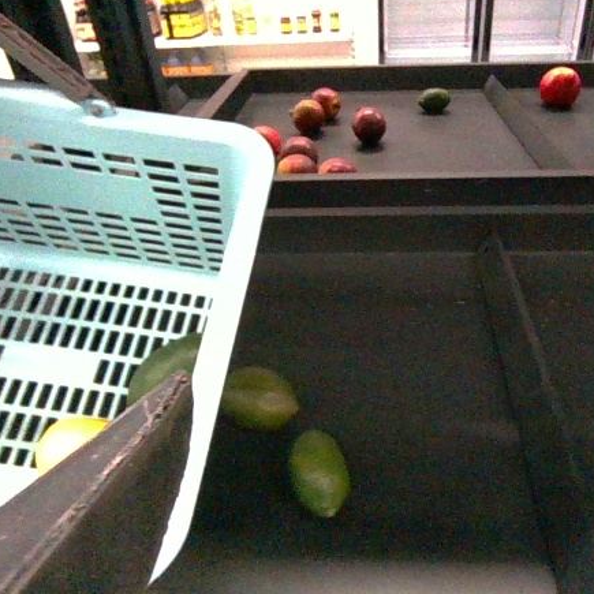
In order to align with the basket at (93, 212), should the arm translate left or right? left
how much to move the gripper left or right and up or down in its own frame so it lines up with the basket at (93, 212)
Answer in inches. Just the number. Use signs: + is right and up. (-9.5, -4.5)
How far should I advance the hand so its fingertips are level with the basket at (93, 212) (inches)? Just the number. 13.6
